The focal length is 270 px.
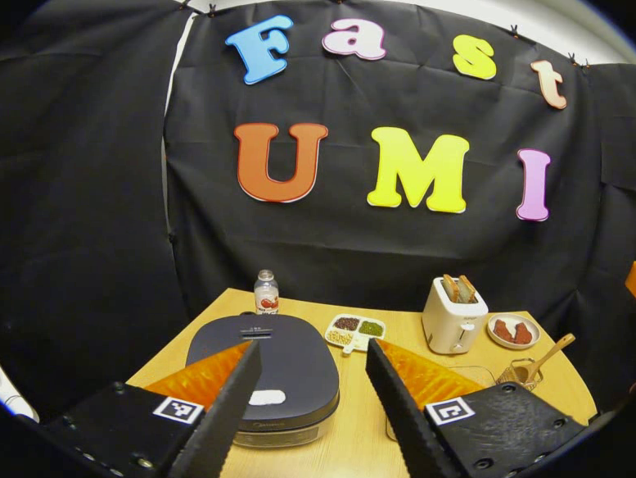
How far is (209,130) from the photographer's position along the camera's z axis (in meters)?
0.828

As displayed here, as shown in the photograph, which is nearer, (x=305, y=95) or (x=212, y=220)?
(x=305, y=95)

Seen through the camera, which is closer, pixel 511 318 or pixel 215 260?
pixel 511 318

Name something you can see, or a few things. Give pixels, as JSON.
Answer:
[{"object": "shut rice cooker", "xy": [268, 371]}]

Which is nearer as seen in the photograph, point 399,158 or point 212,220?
point 399,158

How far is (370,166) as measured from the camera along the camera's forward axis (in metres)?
0.801

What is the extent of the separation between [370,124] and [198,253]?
0.842 m

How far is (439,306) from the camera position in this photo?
562 mm

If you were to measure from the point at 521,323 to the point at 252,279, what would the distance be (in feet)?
3.104

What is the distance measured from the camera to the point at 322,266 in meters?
0.884

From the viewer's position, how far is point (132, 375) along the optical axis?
2.366ft

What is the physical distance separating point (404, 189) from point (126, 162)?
3.127 feet

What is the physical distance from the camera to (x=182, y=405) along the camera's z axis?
6.5 cm

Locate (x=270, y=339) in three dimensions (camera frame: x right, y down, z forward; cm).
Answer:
(-7.4, 17.7, 37.6)

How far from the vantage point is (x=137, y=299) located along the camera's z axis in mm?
798

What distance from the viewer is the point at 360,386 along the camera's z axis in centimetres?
47.0

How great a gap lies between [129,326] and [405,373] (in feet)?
3.444

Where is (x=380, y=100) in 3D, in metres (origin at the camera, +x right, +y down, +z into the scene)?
(0.205, -0.518, 0.733)
